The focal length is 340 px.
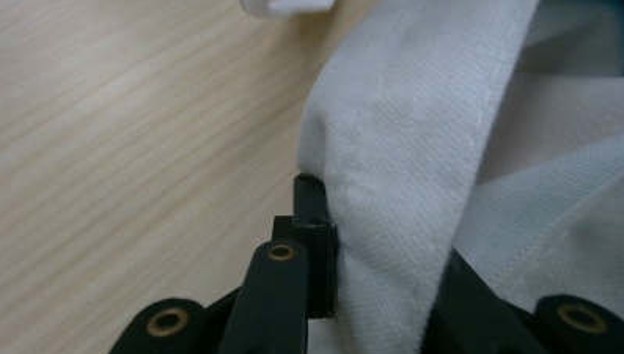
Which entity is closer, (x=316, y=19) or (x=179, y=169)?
(x=179, y=169)

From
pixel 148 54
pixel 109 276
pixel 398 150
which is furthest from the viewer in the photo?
pixel 148 54

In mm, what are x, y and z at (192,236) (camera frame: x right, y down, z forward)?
(-50, 25, 143)

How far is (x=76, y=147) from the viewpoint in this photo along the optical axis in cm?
15.7

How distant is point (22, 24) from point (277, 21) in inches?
5.65

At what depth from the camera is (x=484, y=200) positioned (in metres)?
0.15

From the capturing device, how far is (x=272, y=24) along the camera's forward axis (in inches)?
7.55

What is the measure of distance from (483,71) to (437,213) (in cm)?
3.0

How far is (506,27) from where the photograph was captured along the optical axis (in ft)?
0.22

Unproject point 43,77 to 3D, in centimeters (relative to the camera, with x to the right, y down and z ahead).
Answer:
(-13.9, -5.1, 17.2)

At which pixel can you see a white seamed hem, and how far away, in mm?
(414,142), 72 mm

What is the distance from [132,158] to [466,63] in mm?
144

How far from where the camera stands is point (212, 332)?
0.07m

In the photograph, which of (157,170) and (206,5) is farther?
(206,5)

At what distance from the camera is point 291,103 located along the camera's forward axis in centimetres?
17.4

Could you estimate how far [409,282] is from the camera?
6.6cm

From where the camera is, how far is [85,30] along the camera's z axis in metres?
0.19

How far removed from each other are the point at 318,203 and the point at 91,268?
0.345ft
